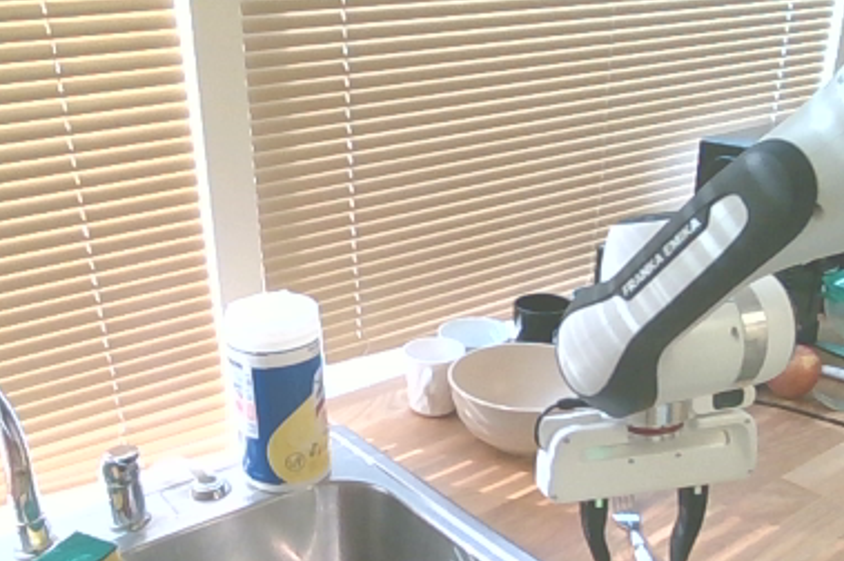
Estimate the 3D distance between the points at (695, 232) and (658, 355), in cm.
9.7
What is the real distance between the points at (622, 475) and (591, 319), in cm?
22.5
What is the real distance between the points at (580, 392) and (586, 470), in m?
0.16
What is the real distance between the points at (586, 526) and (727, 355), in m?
0.25
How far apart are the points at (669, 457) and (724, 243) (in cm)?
32.4
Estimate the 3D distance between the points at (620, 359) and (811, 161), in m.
0.18
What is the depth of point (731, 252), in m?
0.51
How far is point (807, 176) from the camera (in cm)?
47.8
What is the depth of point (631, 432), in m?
0.77
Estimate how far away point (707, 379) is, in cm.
63.6
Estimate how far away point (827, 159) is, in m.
0.47
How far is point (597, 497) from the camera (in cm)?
80.5
